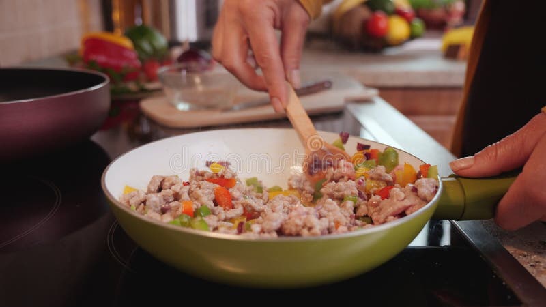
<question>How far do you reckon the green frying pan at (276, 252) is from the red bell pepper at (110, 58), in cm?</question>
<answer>64.9 cm</answer>
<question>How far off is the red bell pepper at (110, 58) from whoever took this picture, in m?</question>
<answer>1.040 m</answer>
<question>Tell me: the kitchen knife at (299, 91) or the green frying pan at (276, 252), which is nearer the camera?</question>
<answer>the green frying pan</answer>
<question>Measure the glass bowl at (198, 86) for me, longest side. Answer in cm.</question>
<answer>9.6 cm</answer>
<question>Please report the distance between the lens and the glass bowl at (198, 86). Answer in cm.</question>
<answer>89.3 cm</answer>
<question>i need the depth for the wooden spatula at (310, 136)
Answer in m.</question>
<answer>0.653 m</answer>
